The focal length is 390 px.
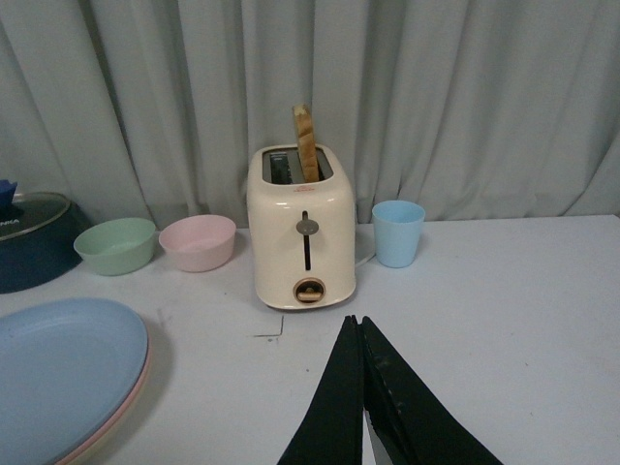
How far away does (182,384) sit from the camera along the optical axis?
40.4cm

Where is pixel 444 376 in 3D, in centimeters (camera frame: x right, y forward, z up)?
(14.1, 40.6, -14.7)

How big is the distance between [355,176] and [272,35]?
245 mm

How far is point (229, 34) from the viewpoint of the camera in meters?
0.515

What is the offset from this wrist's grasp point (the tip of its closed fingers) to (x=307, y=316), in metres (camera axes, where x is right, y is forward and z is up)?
(-0.011, 0.391, -0.078)

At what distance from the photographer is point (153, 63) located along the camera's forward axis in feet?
1.708

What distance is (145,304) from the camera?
0.523m

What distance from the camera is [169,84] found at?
0.540 meters

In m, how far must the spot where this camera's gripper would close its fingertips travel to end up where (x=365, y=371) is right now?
0.022

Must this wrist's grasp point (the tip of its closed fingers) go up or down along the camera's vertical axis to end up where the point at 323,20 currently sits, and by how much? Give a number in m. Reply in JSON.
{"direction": "up", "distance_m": 0.303}

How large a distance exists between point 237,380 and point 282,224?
0.569 feet

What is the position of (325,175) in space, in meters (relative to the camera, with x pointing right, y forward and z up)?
(0.018, 0.486, 0.077)

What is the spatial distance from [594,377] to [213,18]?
611 millimetres

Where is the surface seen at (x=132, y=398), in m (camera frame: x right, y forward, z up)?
(-0.162, 0.347, -0.147)

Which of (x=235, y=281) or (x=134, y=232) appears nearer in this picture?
(x=235, y=281)

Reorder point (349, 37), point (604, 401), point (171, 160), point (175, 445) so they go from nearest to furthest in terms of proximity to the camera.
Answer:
point (175, 445)
point (604, 401)
point (349, 37)
point (171, 160)

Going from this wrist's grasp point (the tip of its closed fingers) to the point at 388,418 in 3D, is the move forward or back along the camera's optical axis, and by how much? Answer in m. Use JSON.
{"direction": "back", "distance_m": 0.031}

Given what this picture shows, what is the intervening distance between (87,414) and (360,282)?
0.356 meters

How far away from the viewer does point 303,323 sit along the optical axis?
1.576 feet

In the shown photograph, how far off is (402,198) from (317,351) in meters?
0.335

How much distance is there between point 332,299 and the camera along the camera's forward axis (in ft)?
1.577

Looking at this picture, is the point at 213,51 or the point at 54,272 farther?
the point at 54,272

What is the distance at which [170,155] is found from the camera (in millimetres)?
611

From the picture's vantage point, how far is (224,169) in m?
0.615

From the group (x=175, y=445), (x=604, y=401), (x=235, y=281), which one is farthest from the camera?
(x=235, y=281)

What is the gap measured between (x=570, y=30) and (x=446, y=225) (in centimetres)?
33.0

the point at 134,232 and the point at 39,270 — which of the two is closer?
the point at 39,270
